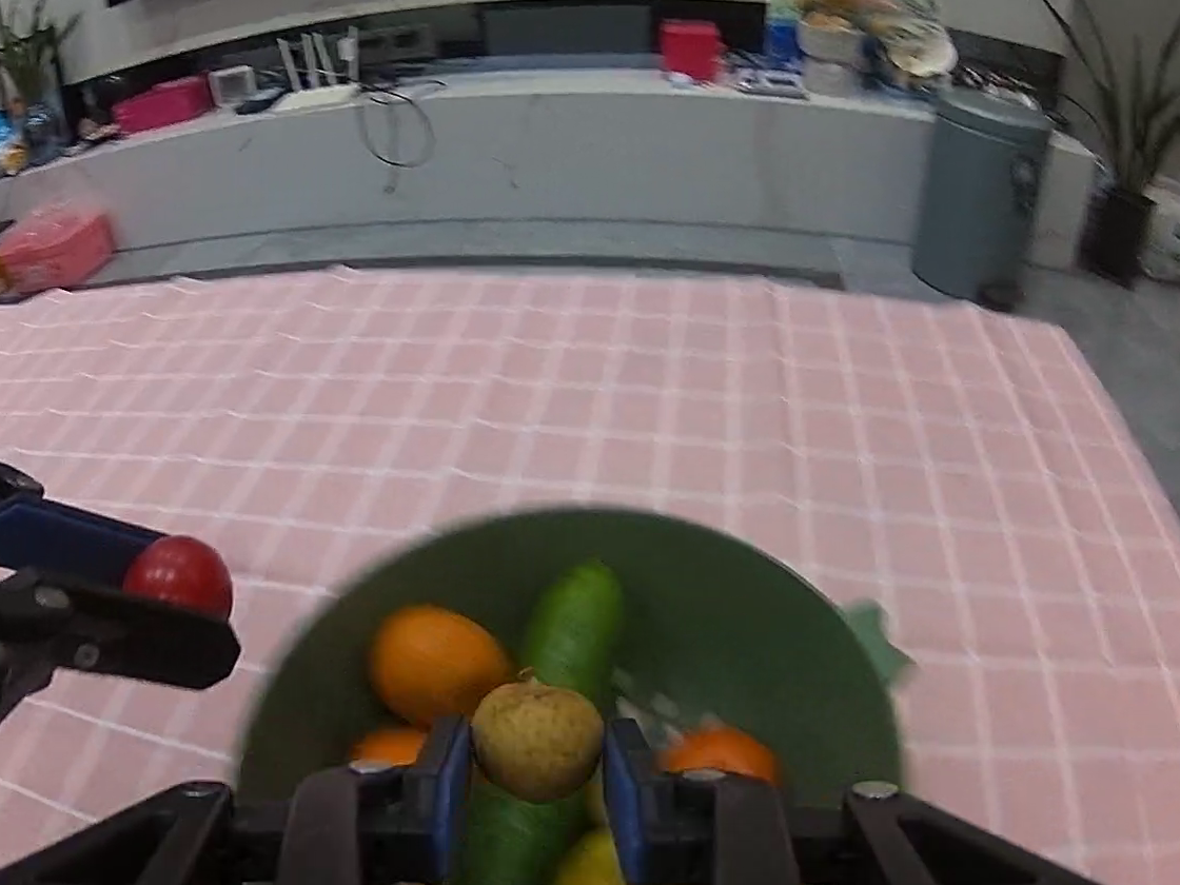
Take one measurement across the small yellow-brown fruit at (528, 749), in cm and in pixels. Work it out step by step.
Actual size ≈ 2.1 cm
Endpoints: (507, 791), (560, 687)
Apparent size = √((560 - 507)² + (791 - 687)²) = 117 px
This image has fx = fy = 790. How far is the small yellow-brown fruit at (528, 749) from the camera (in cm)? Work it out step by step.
Distance = focal length · actual size / apparent size = 790 · 2.1 / 117 = 14.2 cm
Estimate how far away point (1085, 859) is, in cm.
23.5
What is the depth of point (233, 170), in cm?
163.1
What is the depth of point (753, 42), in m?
1.505
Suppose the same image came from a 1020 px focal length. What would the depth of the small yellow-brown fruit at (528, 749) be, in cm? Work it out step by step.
Distance = focal length · actual size / apparent size = 1020 · 2.1 / 117 = 18.3 cm
